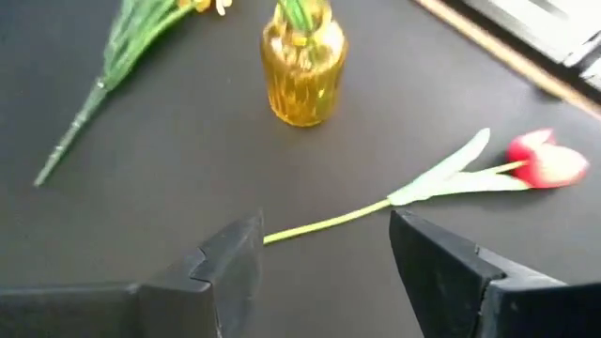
How far forward of the tool tip is the loose red tulip seen at [545, 162], along the tool axis? Give it in cm.
Around 12.9 cm.

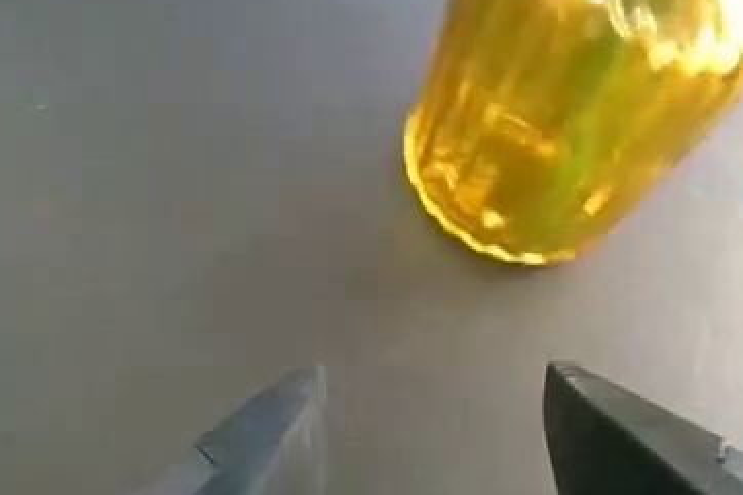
How far forward of the tool tip is the yellow vase seen at [594, 93], along the tool axis? Give it in cm.
Around 2.6 cm.

